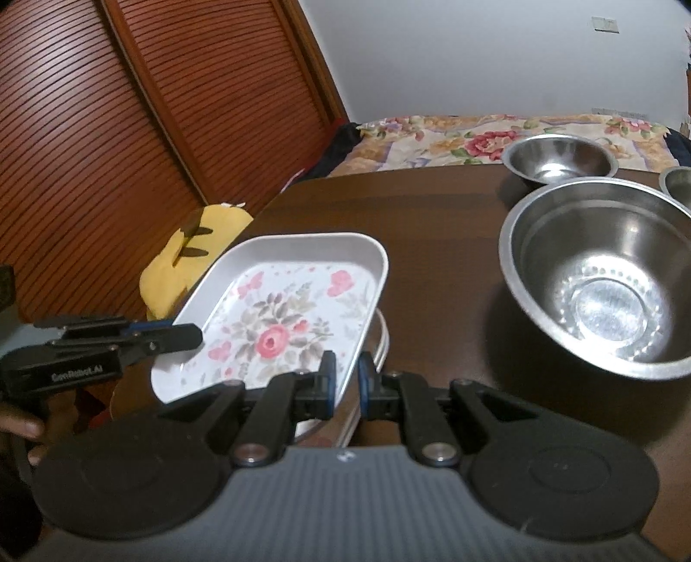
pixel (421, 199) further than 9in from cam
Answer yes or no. yes
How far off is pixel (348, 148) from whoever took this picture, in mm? The camera is 1223mm from pixel (348, 148).
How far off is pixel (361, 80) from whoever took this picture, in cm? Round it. The camera is 198cm from pixel (361, 80).
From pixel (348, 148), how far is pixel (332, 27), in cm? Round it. About 135cm apart.
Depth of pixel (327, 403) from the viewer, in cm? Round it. Maybe 10cm.
